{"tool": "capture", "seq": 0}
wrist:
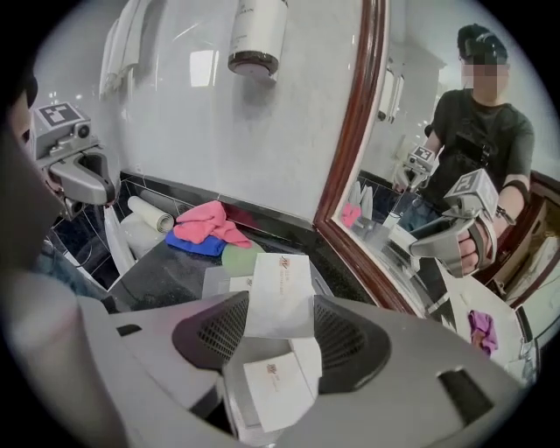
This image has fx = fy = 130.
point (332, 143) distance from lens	6.4 in
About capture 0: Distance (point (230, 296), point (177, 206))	18.7 in
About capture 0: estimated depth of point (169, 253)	10.0 in
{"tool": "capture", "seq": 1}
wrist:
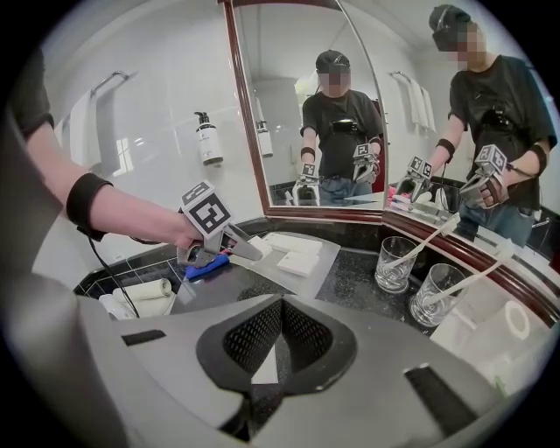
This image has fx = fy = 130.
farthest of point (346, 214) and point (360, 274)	Point (346, 214)
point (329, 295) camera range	10.2 in
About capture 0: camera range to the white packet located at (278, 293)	4.3 in
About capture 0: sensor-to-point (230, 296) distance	3.7 in
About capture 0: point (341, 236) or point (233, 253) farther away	Point (233, 253)
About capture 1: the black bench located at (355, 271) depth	11.7 in
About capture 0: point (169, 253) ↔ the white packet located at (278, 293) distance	11.8 in
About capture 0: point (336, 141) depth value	6.2 in
